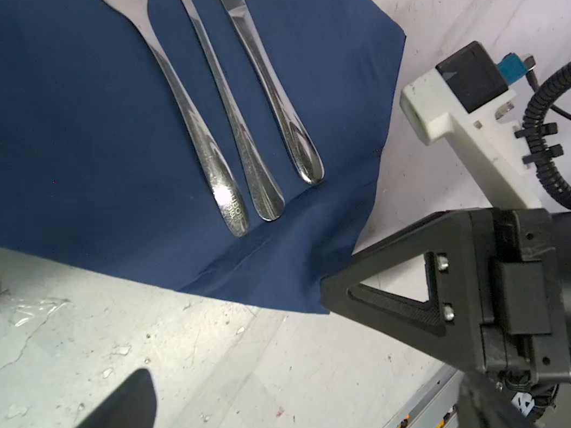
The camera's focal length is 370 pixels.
Query: To keep the knife at column 250, row 30 from colliding with the fork at column 140, row 20, which sideways direction in the image should it not be moved, left or right?
Result: left
Query: If the knife at column 250, row 30 and the fork at column 140, row 20 were swept rightward together in the camera's view, which of the knife at column 250, row 30 or the fork at column 140, row 20 would be at the back, liable to be bumped from behind?
Result: the fork
